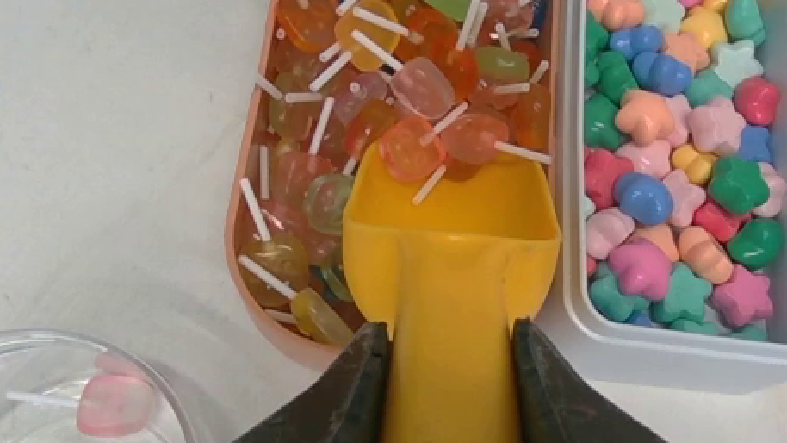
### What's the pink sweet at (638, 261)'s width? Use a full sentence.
To grasp the pink sweet at (638, 261), the gripper must open about 0.8 inches.

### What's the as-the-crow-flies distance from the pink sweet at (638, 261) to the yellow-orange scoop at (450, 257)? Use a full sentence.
A straight line from the pink sweet at (638, 261) to the yellow-orange scoop at (450, 257) would be 4.9 inches long.

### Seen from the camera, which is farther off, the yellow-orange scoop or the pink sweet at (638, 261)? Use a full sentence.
Of the yellow-orange scoop and the pink sweet at (638, 261), the one farther from the camera is the pink sweet.

